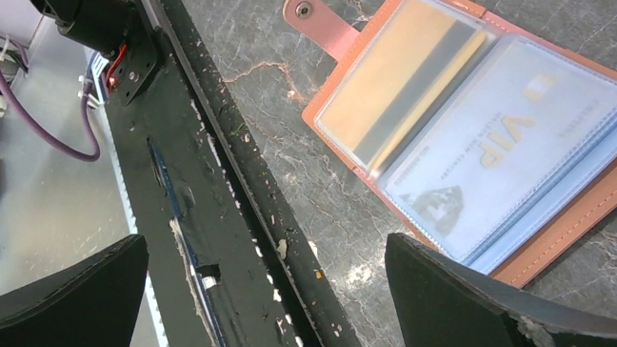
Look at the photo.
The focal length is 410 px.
Along the approach axis only, how far from the fingertips to the pale VIP card near (515, 144)? Reply in plain English.
Answer: Looks like 4.8 cm.
From the wrist camera, does the pale VIP card near (515, 144) show up left or right of the gripper? Reply in plain English.
Answer: right
If you want to line up with the gold card near (401, 78), is it a left or a right move? Reply in plain English.
Answer: That's right.
